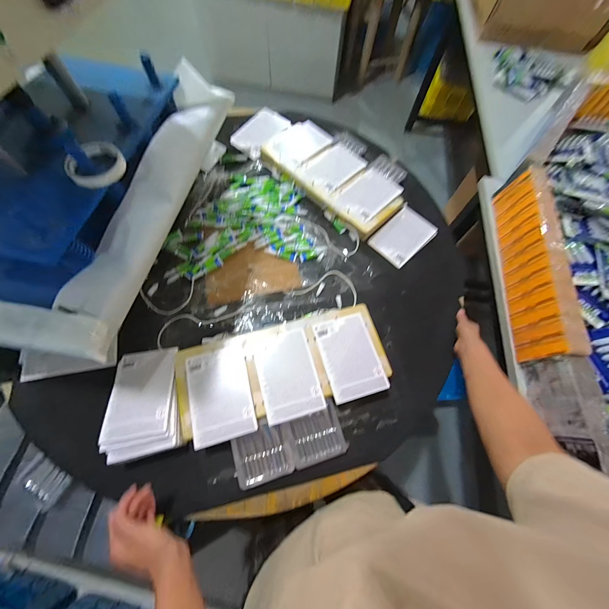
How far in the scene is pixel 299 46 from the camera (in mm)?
1874

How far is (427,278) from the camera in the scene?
0.666 metres

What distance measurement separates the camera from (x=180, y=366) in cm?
52.6

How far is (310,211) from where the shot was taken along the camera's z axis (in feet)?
2.401

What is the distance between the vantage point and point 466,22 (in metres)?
1.224

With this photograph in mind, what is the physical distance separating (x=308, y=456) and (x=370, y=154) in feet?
2.743

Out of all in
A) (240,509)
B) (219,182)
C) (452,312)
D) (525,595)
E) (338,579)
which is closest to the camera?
(525,595)

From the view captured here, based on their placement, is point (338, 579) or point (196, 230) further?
point (196, 230)

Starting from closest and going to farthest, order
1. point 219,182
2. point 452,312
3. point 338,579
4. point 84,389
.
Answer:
1. point 338,579
2. point 84,389
3. point 452,312
4. point 219,182

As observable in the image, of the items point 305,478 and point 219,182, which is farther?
point 219,182

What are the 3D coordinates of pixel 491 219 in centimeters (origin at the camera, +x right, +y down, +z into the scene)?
(55.1, -24.9, 76.0)

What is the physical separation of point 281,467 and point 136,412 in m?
0.288

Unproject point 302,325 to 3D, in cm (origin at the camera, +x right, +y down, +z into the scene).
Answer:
(-0.4, 4.6, 56.7)

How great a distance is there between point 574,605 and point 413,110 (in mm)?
2536

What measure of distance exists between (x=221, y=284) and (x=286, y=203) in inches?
11.50

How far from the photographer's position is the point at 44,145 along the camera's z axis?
1.486ft

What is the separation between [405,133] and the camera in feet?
6.904

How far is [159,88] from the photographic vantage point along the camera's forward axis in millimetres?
554

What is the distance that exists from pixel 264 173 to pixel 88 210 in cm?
47.8

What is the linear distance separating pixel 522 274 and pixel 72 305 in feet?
3.042

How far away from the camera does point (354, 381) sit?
0.524 meters

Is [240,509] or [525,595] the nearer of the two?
[525,595]

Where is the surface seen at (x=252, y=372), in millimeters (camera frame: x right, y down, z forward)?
(-104, 138, 519)
